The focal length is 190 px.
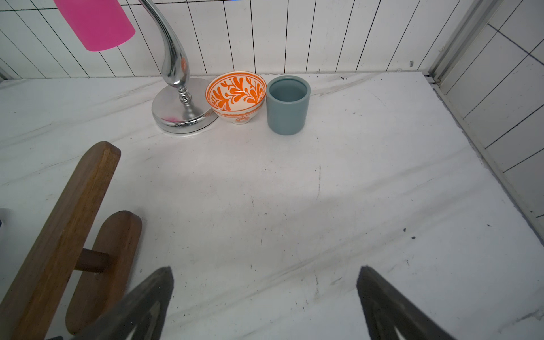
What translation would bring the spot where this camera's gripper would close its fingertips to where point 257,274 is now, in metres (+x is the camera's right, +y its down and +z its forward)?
(-0.008, 0.073, 0.148)

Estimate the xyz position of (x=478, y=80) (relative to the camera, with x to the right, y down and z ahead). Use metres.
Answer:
(0.448, -0.174, 0.396)

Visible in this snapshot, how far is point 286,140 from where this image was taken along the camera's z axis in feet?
1.188

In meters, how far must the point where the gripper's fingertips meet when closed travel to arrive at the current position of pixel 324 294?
0.175

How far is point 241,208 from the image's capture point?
292mm

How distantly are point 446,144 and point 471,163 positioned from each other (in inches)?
1.74

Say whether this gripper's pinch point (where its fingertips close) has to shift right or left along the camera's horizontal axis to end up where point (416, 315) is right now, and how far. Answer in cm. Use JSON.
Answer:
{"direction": "right", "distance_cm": 5.2}

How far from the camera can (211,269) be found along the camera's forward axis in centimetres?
24.8

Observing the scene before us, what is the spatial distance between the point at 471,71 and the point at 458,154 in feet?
0.717

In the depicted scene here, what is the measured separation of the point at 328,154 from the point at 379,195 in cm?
10.1

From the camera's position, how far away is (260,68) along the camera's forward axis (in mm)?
502

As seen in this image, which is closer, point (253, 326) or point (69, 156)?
point (253, 326)

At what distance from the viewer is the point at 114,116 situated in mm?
423

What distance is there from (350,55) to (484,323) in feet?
1.617

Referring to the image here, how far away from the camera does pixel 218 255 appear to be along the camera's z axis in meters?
0.256

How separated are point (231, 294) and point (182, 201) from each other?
0.149 meters

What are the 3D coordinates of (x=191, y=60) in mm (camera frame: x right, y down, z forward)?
(-188, -267, 496)

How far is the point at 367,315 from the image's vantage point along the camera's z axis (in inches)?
3.50

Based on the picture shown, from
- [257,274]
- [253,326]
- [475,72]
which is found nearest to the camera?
[253,326]

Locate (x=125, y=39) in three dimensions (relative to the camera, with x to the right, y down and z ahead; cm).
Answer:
(-23.1, -20.3, 31.6)

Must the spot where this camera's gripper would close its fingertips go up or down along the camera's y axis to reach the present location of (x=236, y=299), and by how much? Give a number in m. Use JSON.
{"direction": "down", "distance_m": 0.095}

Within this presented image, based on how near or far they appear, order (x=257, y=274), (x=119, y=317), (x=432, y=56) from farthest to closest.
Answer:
1. (x=432, y=56)
2. (x=257, y=274)
3. (x=119, y=317)

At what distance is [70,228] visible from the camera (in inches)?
6.63

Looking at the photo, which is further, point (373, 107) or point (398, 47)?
point (398, 47)

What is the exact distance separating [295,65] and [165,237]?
463 millimetres

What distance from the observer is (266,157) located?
1.125ft

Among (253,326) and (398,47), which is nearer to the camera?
(253,326)
